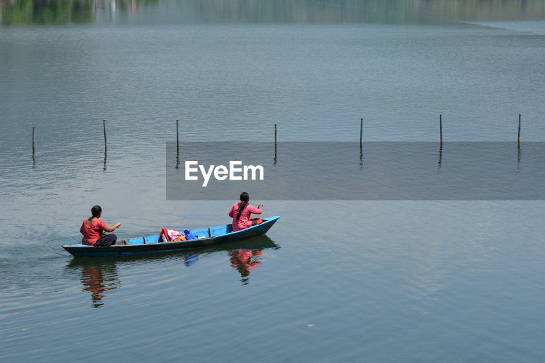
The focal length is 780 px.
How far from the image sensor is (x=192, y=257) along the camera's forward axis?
4694 centimetres

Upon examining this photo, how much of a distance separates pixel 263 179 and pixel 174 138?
51.4ft

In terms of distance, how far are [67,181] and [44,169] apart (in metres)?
4.18

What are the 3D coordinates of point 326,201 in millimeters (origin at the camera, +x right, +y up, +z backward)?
(4066, -1471, -58309)

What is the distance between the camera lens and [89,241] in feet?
148

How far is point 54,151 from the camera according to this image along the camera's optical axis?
6944cm

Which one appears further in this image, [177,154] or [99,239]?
[177,154]

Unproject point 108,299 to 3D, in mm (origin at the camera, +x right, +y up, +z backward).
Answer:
(-8589, -6156, -41057)

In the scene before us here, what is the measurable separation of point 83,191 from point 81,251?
44.6ft

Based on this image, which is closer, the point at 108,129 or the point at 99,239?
the point at 99,239

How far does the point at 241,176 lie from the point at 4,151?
21.9 meters

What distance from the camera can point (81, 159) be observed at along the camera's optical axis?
220ft

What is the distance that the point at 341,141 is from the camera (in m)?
75.8

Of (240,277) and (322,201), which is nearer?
(240,277)

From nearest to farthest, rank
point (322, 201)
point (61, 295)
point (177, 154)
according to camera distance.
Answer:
point (61, 295)
point (322, 201)
point (177, 154)

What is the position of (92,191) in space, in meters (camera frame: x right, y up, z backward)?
(-13.43, -0.72, -58.32)

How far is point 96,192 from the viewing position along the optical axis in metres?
58.0

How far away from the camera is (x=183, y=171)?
213ft

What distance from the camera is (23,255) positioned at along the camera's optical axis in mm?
45697

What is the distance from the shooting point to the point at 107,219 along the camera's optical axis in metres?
52.2

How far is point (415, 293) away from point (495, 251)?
9031 millimetres

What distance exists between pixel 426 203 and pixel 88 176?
26425 millimetres

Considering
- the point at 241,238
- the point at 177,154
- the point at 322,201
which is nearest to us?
the point at 241,238
